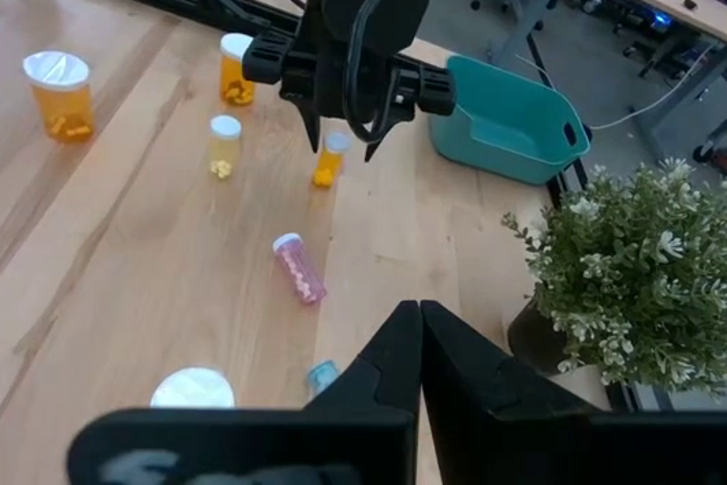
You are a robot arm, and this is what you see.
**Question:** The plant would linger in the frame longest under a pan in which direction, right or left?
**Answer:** right

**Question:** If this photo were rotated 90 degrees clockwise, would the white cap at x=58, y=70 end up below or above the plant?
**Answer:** above

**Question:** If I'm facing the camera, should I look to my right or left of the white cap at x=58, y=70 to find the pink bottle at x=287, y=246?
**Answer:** left

